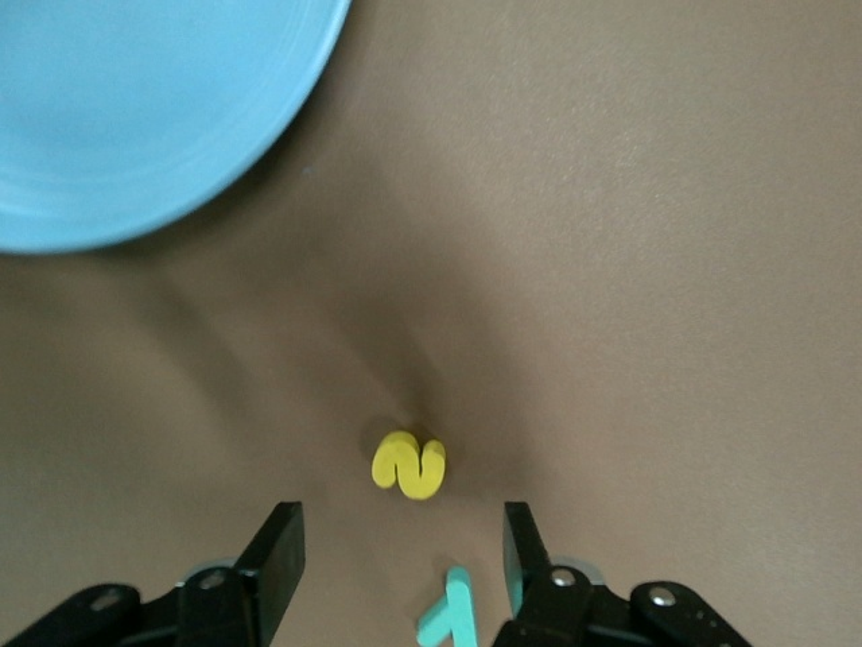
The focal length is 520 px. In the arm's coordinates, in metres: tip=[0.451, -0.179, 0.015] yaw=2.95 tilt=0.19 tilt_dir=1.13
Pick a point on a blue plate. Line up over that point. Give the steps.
Blue plate: at (134, 120)
Going straight down, the gripper lands at: (407, 497)
Error right in the image ≈ -0.079 m
Error up in the image ≈ 0.124 m
Image right, in the arm's axes = (cos(yaw), sin(yaw)) = (cos(2.95), sin(2.95)) = (-0.982, 0.190)
Image up, in the arm's axes = (-sin(yaw), cos(yaw)) = (-0.190, -0.982)
Move = error right × image right + error up × image up = -0.079 × (-0.982, 0.190) + 0.124 × (-0.190, -0.982) = (0.054, -0.137) m
New position = tip + move = (0.451, -0.179) + (0.054, -0.137) = (0.505, -0.316) m
Length of the move = √(0.054² + (-0.137)²) = 0.147 m
Already lined up (within 0.02 m)? 0.147 ≥ 0.02, so no
